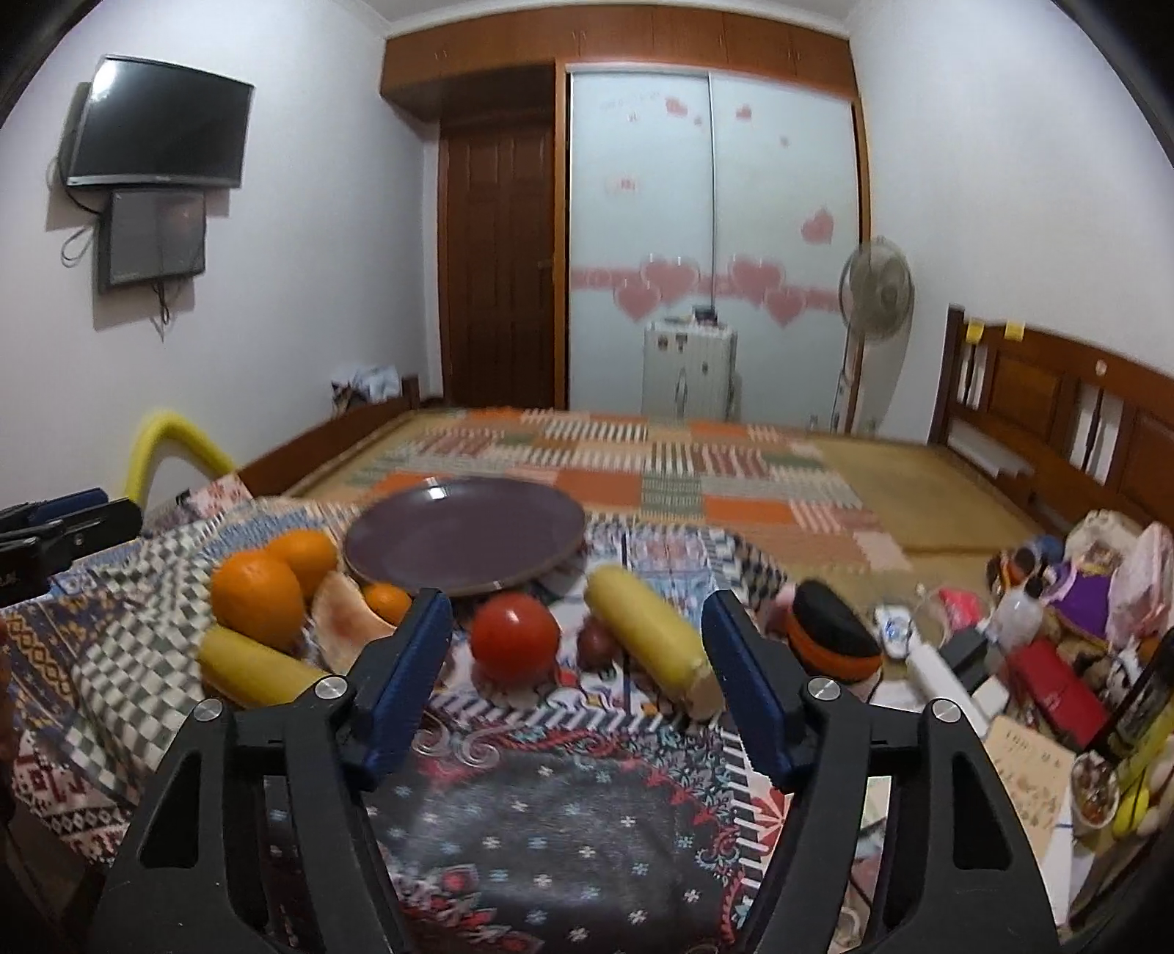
- What depth does the camera see the corn cobs at (m)?
- 0.223 metres
- From this vantage point, how far off is the tomato (m)?
- 0.213 metres
- Any idea how wide the corn cobs is (m)?
- 0.035 metres
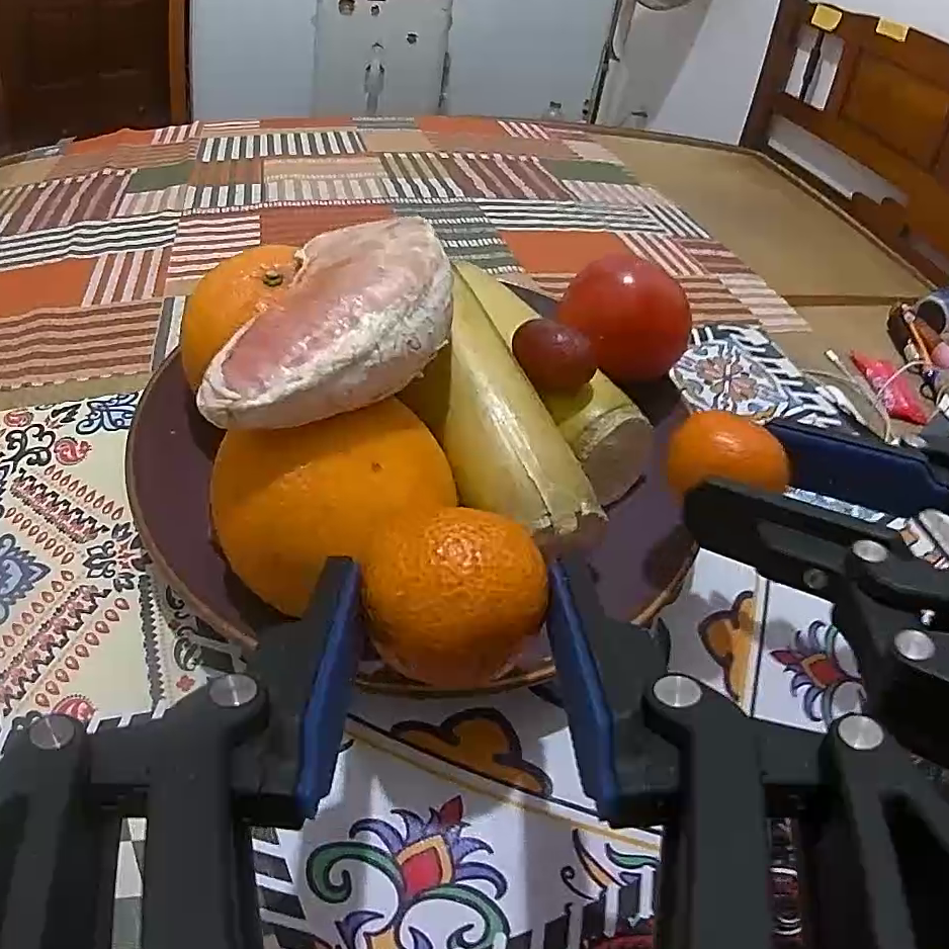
- What depth does the camera see the red tomato at (m)?
- 0.208 metres
- From this vantage point, how far off is the dark plate (m)?
- 0.180 metres
- Any idea how wide the small grape is (m)?
- 0.021 metres
